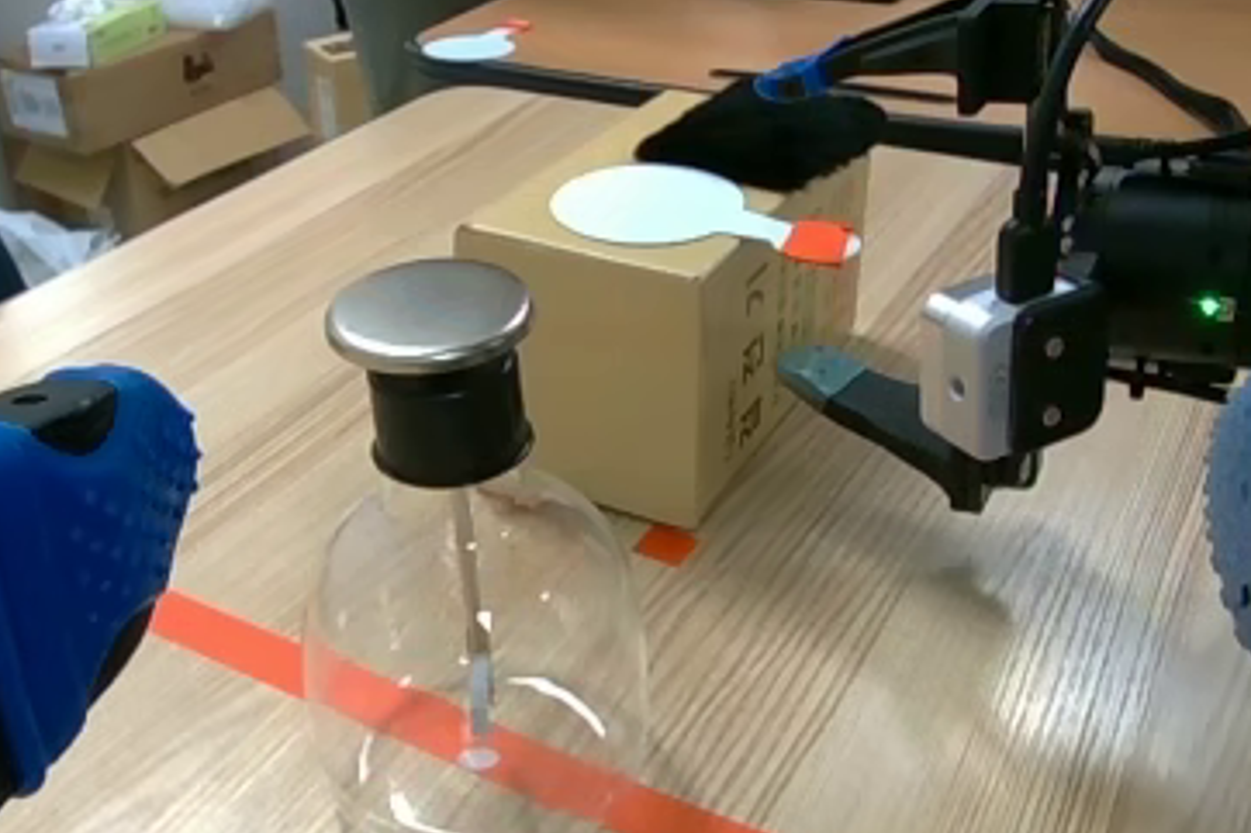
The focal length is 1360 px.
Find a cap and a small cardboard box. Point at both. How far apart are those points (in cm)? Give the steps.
Cap: pixel (433, 330), depth ~ 30.7 cm
Small cardboard box: pixel (136, 188), depth ~ 231.0 cm
Offset in the image plane ~ 80.6 cm
Depth offset = 231.0 - 30.7 = 200.3 cm
Straight-line distance = sqrt(offset in the image plane**2 + depth offset**2) = sqrt(80.6**2 + 200.3**2) = 215.9 cm
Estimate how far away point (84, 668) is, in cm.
10.0
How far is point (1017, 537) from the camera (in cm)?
48.5
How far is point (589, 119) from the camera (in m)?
0.875
